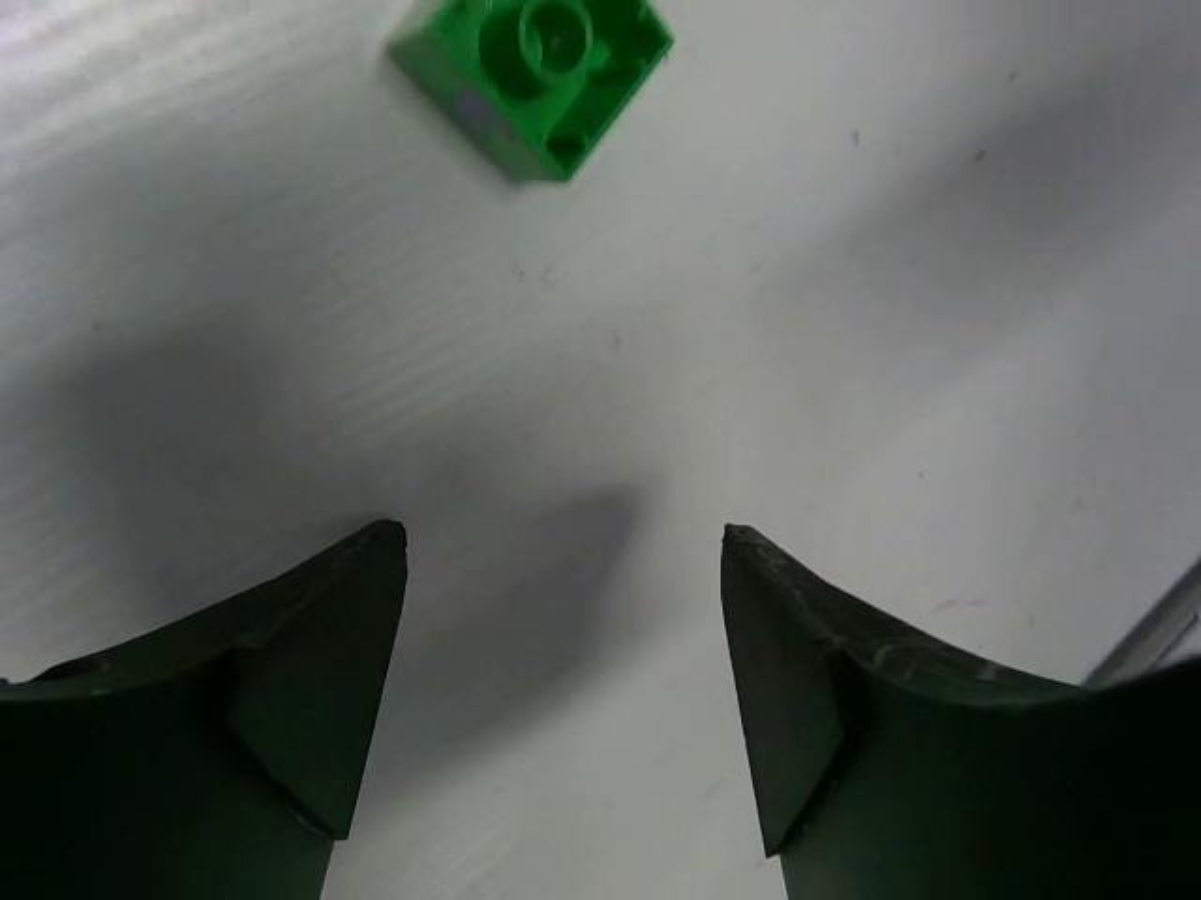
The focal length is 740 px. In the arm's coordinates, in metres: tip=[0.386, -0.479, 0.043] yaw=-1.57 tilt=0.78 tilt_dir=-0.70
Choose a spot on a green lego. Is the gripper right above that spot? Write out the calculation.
Green lego: at (535, 75)
Where the gripper would land: (515, 508)
Error right in the image: about -0.007 m (as if seen from straight overhead; perspective puts the point's pixel right of the landing spot)
Error up in the image: about 0.084 m
Image right, in the arm's axes = (cos(yaw), sin(yaw)) = (cos(-1.57), sin(-1.57)) = (0.001, -1.000)
Image up, in the arm's axes = (-sin(yaw), cos(yaw)) = (1.000, 0.001)
Move = error right * image right + error up * image up = -0.007 * (0.001, -1.000) + 0.084 * (1.000, 0.001) = (0.084, 0.007) m
New position = tip + move = (0.386, -0.479) + (0.084, 0.007) = (0.470, -0.472) m
Distance to move = sqrt(0.084^2 + 0.007^2) = 0.084 m
Lined up (within 0.02 m)? 0.084 >= 0.02, so no
